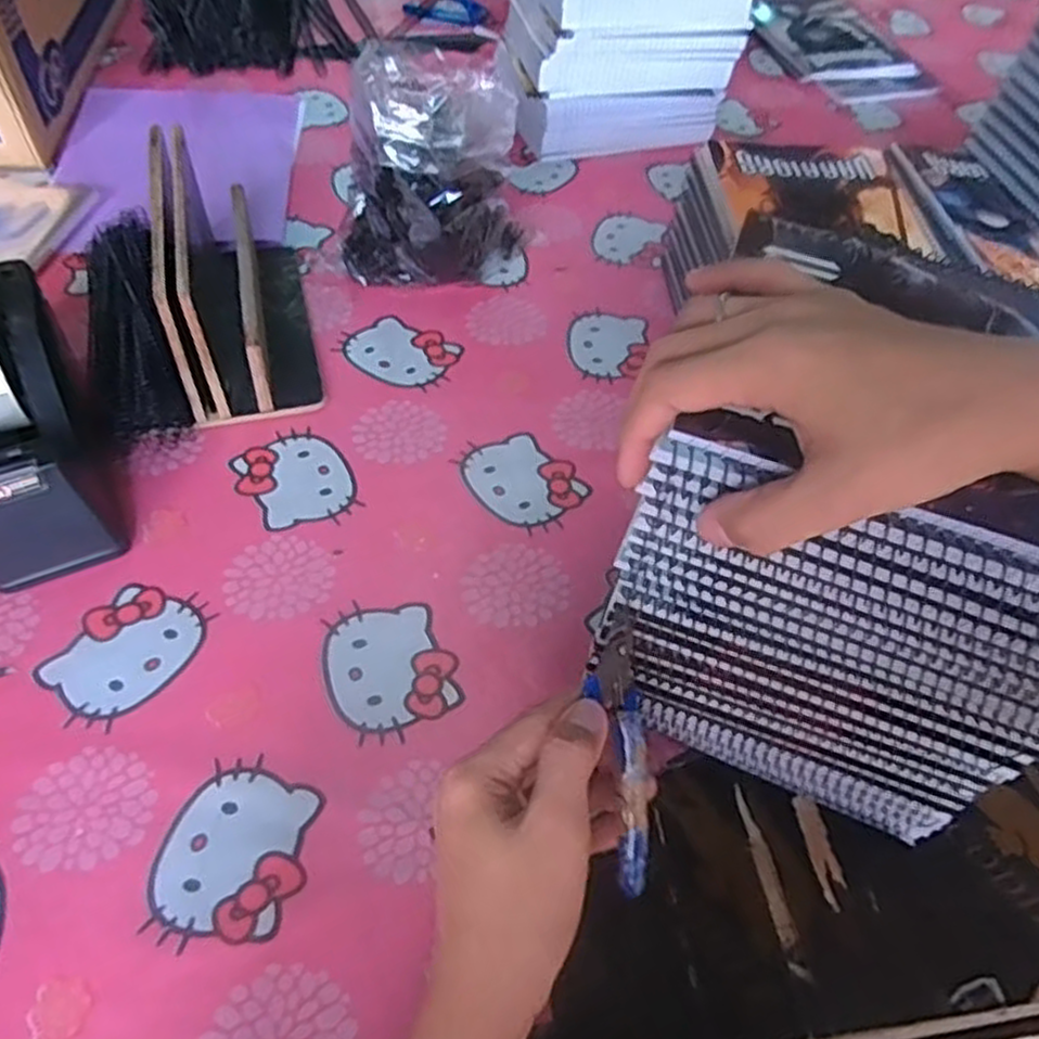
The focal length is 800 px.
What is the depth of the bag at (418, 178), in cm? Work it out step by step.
Endpoints: (431, 50), (429, 285)
Actual size ≈ 19.2 cm
Size in pixels = √((431 − 429)² + (285 − 50)²) = 235 px
Depth = focal length × actual size ÷ size in pixels = 800 × 19.2 ÷ 235 = 65.4 cm
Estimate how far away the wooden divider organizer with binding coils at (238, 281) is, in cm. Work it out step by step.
Endpoints: (181, 127), (240, 419)
Actual size ≈ 21.9 cm
Size in pixels = √((240 − 181)² + (419 − 127)²) = 298 px
Depth = focal length × actual size ÷ size in pixels = 800 × 21.9 ÷ 298 = 58.8 cm
